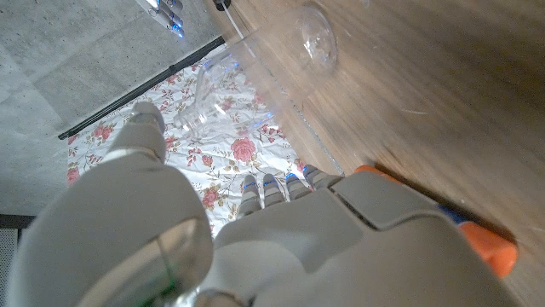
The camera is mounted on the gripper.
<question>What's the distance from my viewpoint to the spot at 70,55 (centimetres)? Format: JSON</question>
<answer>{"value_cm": 72}</answer>
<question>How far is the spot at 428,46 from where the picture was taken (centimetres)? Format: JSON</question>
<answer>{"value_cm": 9}</answer>
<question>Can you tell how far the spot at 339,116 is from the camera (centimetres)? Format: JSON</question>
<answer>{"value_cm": 20}</answer>
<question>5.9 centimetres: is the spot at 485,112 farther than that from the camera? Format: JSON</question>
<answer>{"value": true}</answer>
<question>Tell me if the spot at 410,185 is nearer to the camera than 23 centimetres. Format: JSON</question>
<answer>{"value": true}</answer>
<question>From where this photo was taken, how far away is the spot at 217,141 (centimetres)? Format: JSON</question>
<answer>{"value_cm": 67}</answer>
